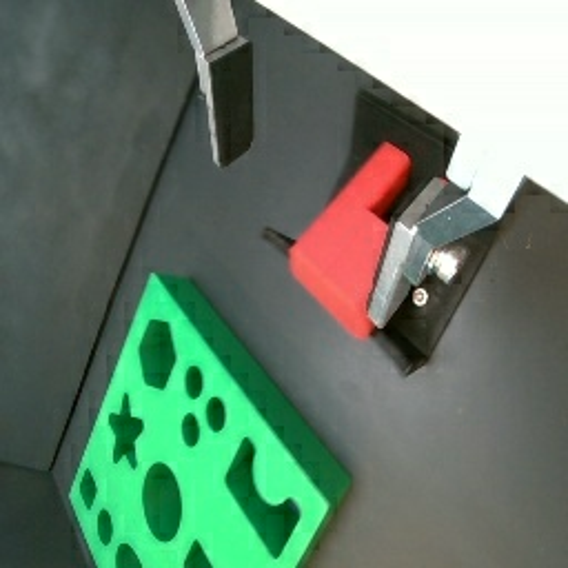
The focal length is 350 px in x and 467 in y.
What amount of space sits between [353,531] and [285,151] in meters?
0.26

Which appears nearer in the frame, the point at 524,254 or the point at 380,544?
the point at 524,254

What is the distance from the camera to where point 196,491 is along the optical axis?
297 mm

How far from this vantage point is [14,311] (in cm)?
42.4

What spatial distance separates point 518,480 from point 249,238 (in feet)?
0.84

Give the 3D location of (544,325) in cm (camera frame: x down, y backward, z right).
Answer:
(1.9, -22.2, 17.3)

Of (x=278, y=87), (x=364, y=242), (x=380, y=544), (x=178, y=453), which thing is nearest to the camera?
(x=364, y=242)

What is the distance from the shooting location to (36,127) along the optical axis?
0.37 m

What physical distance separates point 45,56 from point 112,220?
0.460 feet

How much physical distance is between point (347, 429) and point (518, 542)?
12.1 centimetres

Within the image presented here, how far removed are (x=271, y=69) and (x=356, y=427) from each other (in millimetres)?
265

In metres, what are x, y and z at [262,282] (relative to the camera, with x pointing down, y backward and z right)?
(-0.002, -0.334, -0.014)

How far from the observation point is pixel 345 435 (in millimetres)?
285

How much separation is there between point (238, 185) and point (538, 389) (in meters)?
0.28

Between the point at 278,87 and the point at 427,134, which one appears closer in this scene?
the point at 427,134

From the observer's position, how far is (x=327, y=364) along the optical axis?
0.30 meters

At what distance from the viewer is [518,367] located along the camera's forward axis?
0.747 feet

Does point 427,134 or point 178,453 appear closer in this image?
point 427,134

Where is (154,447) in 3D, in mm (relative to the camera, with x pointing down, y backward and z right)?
(114, -327, -116)

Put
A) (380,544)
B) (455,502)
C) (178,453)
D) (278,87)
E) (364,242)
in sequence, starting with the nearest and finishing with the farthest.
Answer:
(364,242) < (455,502) < (380,544) < (178,453) < (278,87)

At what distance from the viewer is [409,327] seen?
0.846 feet

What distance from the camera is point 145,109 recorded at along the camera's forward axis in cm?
39.0

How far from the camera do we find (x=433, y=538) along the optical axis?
0.808ft
